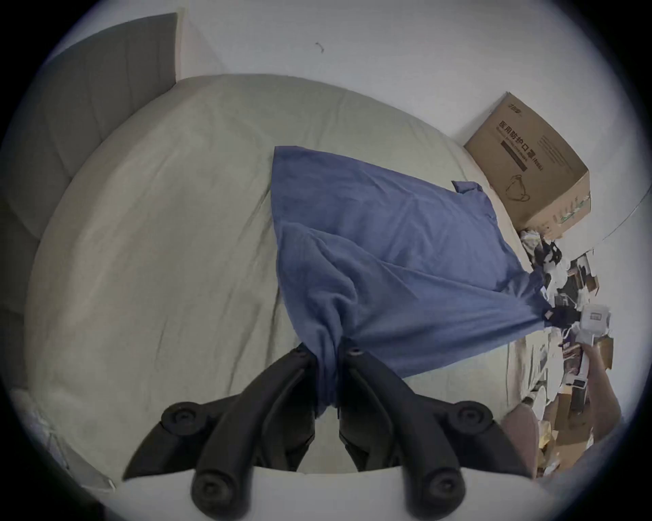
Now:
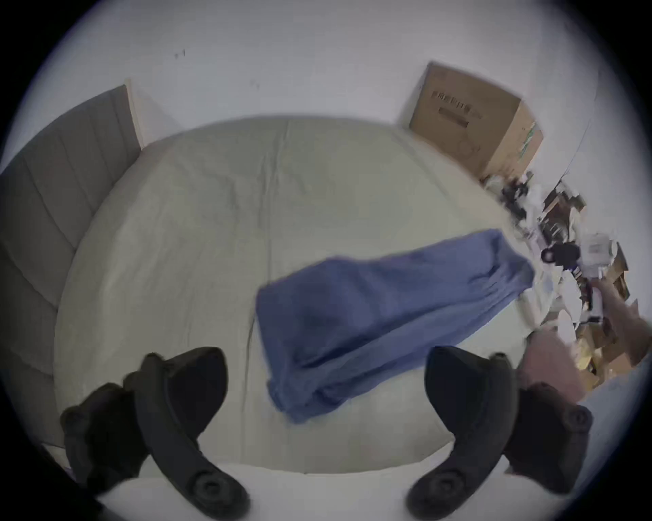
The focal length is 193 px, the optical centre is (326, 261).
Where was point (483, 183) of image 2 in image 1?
[519, 234]
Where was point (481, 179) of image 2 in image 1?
[518, 230]
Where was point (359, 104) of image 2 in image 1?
[423, 105]
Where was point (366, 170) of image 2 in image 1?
[417, 179]
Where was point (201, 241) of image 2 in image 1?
[201, 209]
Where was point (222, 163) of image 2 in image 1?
[257, 118]
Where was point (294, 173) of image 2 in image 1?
[338, 156]
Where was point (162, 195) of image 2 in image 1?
[177, 137]
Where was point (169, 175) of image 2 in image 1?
[194, 115]
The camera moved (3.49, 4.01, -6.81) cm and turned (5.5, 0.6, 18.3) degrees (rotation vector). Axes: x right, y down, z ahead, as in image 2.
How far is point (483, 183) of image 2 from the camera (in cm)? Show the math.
In image 1: (519, 234)
Lens distortion: too large to triangulate
Depth: about 66.1 cm
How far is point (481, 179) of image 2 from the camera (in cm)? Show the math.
In image 1: (518, 230)
Lens distortion: too large to triangulate
Depth: about 66.0 cm
